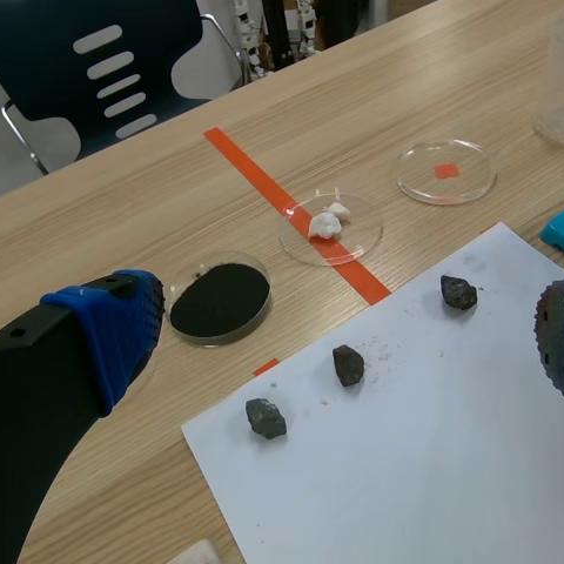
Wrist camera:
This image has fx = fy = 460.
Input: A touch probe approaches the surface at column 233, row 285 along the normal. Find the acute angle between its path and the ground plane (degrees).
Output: 88
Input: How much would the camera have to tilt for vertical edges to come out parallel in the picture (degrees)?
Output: 49
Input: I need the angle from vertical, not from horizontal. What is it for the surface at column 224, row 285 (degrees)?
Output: 87
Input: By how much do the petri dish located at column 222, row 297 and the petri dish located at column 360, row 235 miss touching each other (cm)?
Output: 2.6
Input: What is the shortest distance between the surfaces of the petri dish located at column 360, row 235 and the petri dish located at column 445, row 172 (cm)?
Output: 3.4
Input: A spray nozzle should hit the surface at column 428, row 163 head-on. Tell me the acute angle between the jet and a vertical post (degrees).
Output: 1
